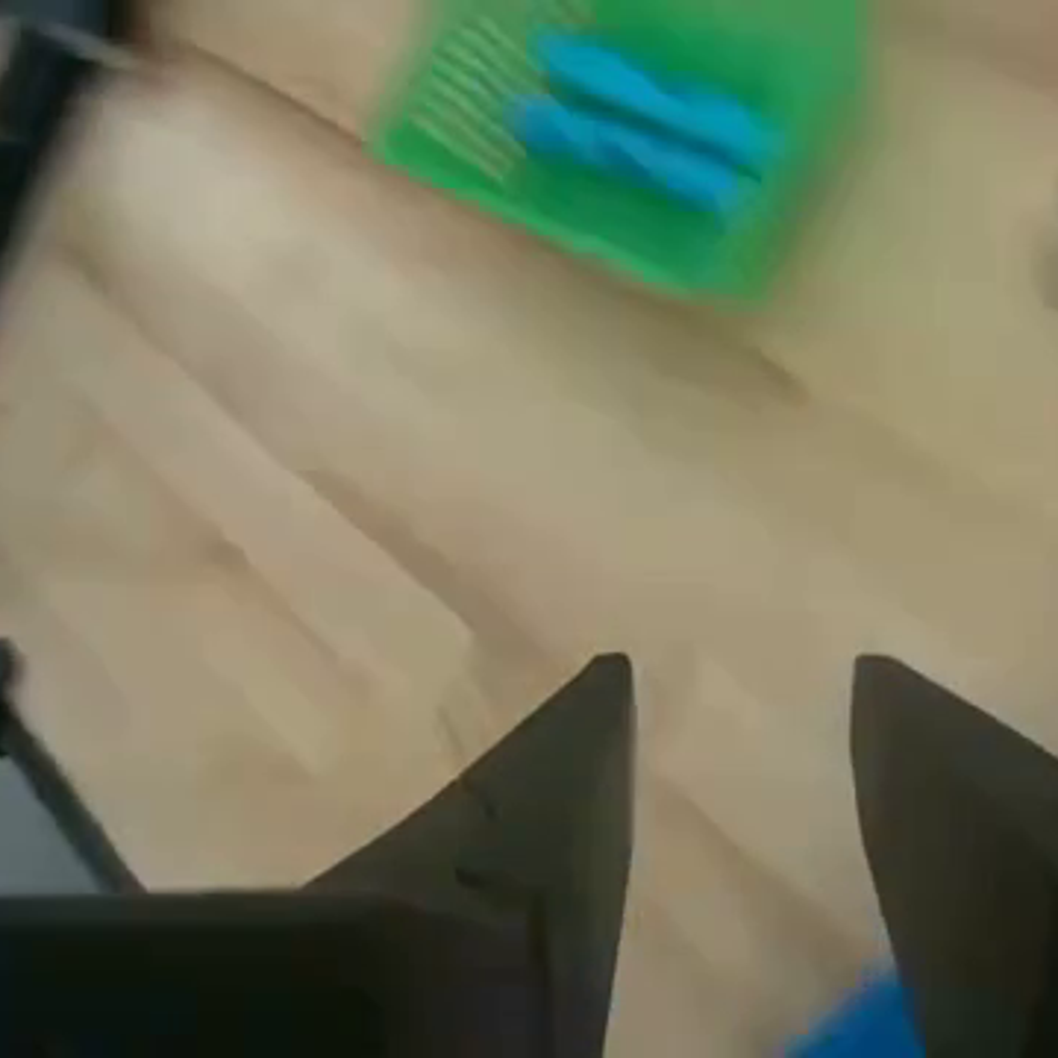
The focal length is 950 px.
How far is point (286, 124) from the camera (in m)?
0.454
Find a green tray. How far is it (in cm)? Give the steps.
Position in the image: (762, 48)
Opposite edges: (374, 149), (833, 149)
Size in pixels = 833 - 374 = 459 px
Physical size ≈ 15.9 cm
Depth = focal length · physical size / size in pixels = 950 · 15.9 / 459 = 32.9 cm
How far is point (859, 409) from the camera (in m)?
0.301
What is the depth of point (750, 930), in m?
0.293
